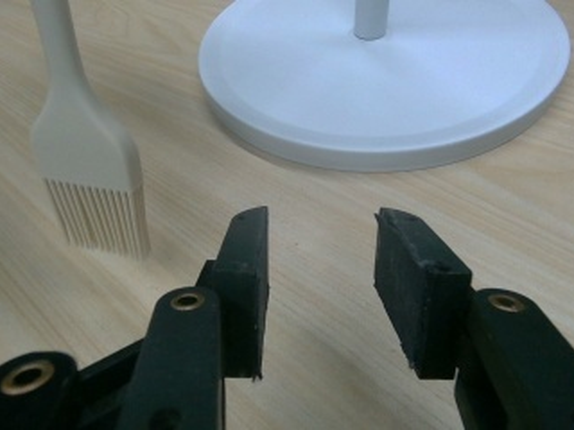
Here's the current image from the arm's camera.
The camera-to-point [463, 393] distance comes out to 7.0 centimetres.
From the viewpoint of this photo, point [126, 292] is 15.6 centimetres away.
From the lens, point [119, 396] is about 6.4 centimetres away.
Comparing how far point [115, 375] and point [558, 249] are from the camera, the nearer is point [115, 375].
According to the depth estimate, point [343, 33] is 23.5 centimetres from the camera.
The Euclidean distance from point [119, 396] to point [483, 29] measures 25.1 centimetres.
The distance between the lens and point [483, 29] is 22.1 centimetres.
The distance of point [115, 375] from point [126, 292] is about 9.8 centimetres.
